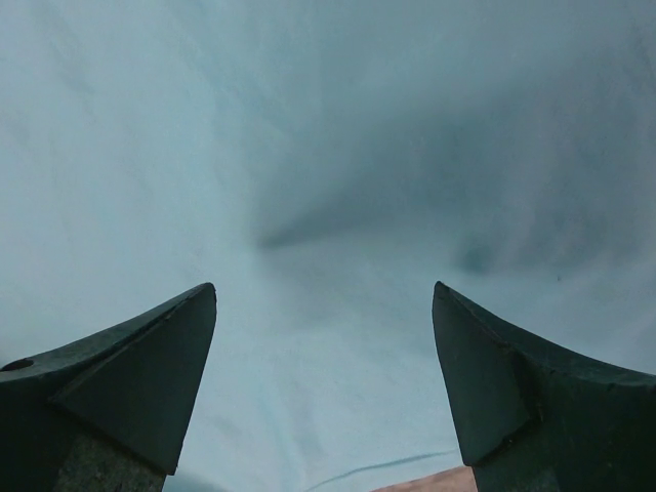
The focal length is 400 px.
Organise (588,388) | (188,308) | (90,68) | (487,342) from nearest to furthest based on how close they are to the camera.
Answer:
(588,388)
(487,342)
(188,308)
(90,68)

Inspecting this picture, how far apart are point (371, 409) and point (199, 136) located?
0.500ft

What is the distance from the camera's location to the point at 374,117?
0.148 metres

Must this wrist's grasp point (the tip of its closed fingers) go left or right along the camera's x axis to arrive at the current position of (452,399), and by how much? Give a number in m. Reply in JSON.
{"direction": "right", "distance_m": 0.041}

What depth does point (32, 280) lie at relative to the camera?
0.198 metres

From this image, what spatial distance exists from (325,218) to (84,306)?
0.439ft

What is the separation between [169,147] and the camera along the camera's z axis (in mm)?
162

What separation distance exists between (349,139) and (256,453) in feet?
0.602

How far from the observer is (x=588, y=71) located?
5.24 inches

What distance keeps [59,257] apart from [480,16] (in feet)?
0.674

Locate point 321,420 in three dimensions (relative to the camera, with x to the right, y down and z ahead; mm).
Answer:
(-8, 93, 212)

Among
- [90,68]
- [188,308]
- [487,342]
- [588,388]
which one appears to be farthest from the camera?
[90,68]

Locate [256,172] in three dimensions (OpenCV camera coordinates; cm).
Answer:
(-3.2, -2.9, 16.2)

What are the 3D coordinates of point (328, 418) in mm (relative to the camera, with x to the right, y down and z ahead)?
(-4, 92, 211)

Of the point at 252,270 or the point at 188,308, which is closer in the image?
the point at 188,308

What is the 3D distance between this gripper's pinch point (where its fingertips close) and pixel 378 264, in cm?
3.4

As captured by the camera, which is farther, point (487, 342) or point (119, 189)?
point (119, 189)

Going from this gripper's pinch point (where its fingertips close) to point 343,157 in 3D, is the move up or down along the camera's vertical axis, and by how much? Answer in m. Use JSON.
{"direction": "up", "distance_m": 0.052}

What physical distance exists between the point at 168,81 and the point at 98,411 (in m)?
0.121

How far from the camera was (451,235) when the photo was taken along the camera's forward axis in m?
0.162

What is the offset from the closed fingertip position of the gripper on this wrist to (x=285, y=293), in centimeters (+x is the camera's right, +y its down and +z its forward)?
(-1.7, 0.4, 3.4)

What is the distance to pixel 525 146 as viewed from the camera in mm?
145

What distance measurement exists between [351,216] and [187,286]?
8.5 cm

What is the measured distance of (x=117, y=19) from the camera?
0.145 m

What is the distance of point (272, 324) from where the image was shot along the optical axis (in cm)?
19.1

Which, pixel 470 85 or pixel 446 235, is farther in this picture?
pixel 446 235

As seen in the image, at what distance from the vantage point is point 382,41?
0.137 metres
